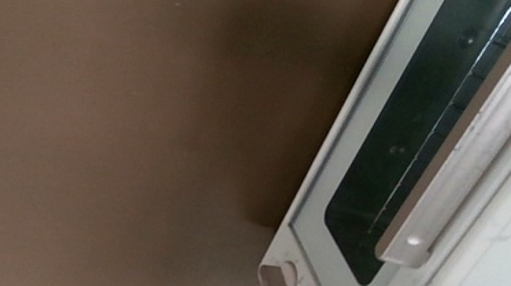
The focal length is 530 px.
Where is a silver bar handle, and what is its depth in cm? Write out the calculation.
Location: (476, 148)
Endpoints: (448, 135), (488, 164)
Span in pixels = sqrt((488 - 448)^2 + (164 - 135)^2) = 49 px
True span ≈ 2.5 cm
Depth = focal length * true span / span in pixels = 530 * 2.5 / 49 = 27.0 cm
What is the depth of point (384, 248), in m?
0.289
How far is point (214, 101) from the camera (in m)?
0.416
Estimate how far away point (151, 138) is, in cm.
42.3
